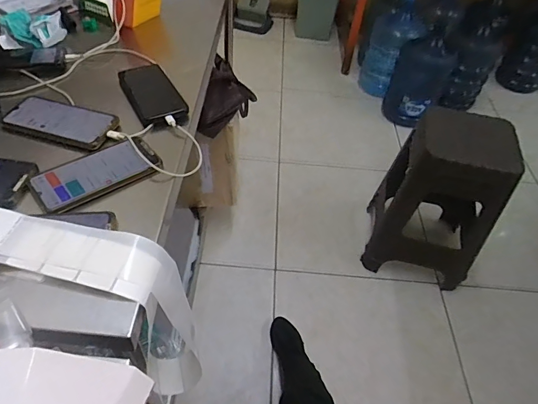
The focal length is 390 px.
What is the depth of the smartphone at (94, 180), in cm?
55.9
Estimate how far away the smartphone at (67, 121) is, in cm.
63.0
